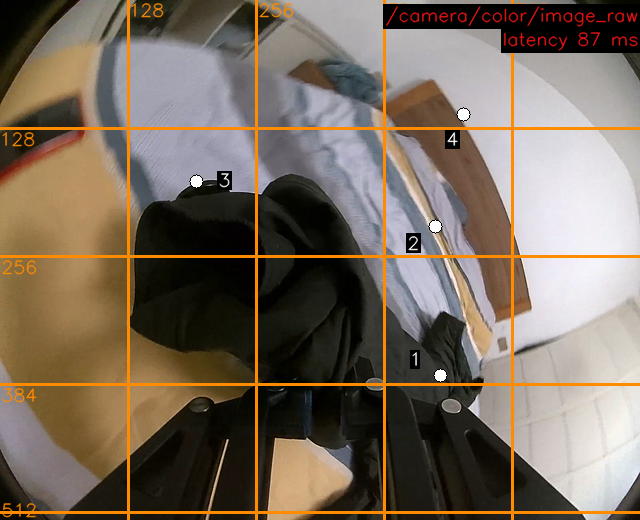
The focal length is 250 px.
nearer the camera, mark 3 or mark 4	Mark 3
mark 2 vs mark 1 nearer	Mark 1
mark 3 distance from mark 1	53.6 cm
